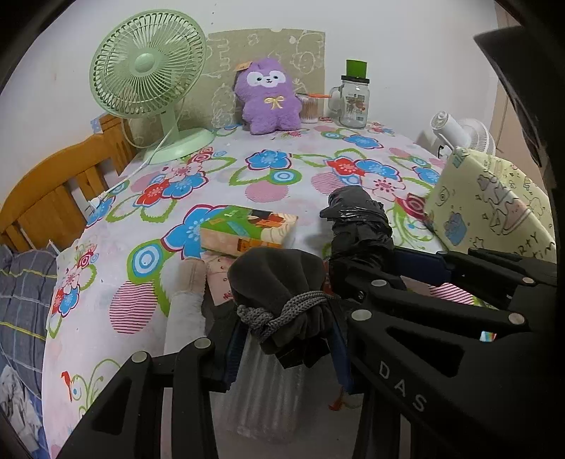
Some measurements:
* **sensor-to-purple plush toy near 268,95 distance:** 392 mm
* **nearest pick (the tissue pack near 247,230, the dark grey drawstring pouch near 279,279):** the dark grey drawstring pouch
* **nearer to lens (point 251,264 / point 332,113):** point 251,264
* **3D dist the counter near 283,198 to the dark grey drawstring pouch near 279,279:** 167 mm
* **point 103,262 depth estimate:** 188 mm
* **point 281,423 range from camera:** 99 mm
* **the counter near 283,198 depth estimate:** 252 mm
